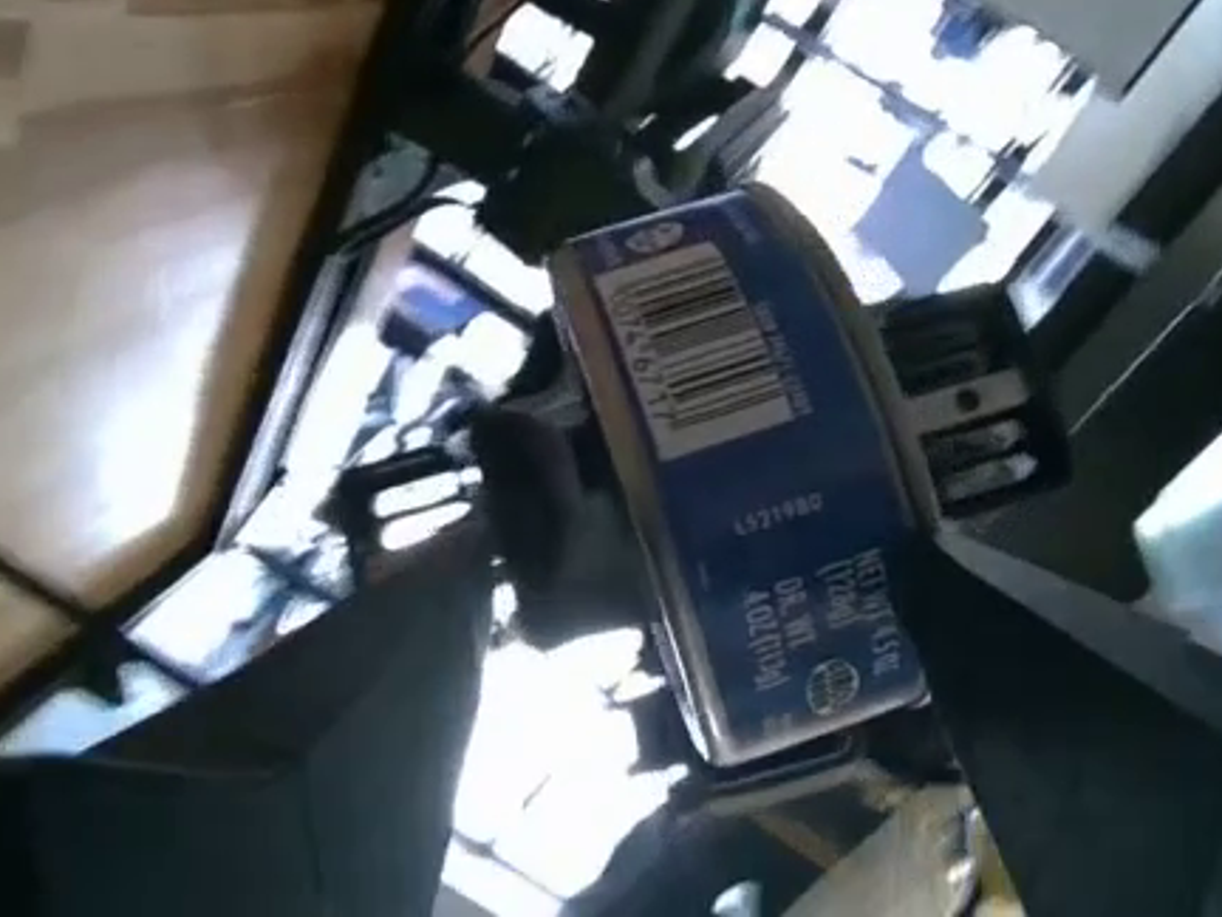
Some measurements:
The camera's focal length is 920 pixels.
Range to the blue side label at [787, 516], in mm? 105 millimeters
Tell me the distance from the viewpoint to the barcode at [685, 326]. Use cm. 11.0 centimeters
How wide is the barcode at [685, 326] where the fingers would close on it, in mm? 16 millimeters
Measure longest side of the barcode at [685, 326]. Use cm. 2.5 centimeters
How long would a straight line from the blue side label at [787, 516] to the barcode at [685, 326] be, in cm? 2.5 centimeters
